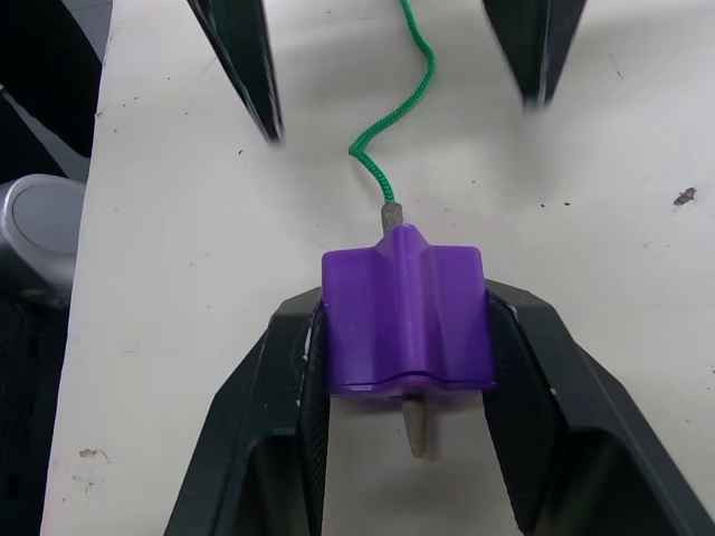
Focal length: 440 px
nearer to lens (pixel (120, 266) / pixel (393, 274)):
pixel (393, 274)
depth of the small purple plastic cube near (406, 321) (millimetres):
73
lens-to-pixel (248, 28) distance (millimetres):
88
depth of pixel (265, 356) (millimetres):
69
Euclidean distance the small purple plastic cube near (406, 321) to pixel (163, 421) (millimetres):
65
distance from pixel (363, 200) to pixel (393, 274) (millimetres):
46
